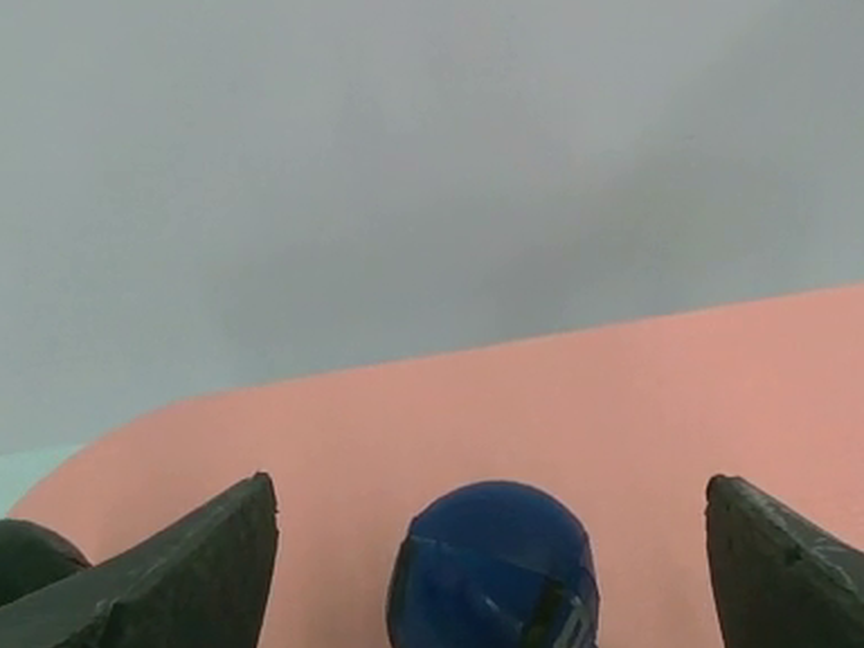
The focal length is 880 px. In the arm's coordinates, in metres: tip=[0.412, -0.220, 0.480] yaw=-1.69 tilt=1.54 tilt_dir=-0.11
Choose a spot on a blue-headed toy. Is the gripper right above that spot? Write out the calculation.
Blue-headed toy: at (493, 606)
Going straight down, the gripper lands at: (496, 538)
Offset right in the picture ≈ -0.001 m
Offset up in the picture ≈ -0.012 m
Picture right, in the arm's axes = (cos(yaw), sin(yaw)) = (cos(-1.69), sin(-1.69)) = (-0.119, -0.993)
Picture up, in the arm's axes = (-sin(yaw), cos(yaw)) = (0.993, -0.119)
Move = offset right · picture right + offset up · picture up = -0.001 · (-0.119, -0.993) + (-0.012) · (0.993, -0.119) = (-0.012, 0.002) m
Target = tip + move = (0.412, -0.220) + (-0.012, 0.002) = (0.400, -0.218) m
Length of the move = √((-0.012)² + 0.002²) = 0.012 m
Lined up (within 0.02 m)? 0.012 < 0.02, so yes
